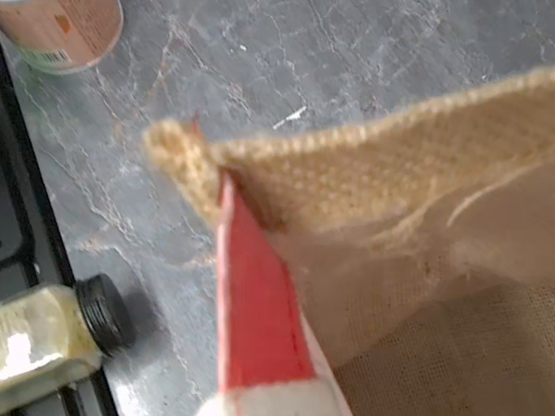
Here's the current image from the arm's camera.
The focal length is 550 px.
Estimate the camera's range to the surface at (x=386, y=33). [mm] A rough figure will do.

387 millimeters

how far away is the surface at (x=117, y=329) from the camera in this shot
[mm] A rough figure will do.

298 millimeters

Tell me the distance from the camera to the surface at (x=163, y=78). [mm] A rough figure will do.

394 millimeters

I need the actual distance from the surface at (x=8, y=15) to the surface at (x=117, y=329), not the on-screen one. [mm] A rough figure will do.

186 millimeters

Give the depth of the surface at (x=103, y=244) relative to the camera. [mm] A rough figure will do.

355 millimeters

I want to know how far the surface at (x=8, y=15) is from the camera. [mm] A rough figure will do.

361 millimeters

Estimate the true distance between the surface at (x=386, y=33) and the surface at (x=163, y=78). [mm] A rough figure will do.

152 millimeters

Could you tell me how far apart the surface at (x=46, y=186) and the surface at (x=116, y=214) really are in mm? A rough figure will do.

50 millimeters

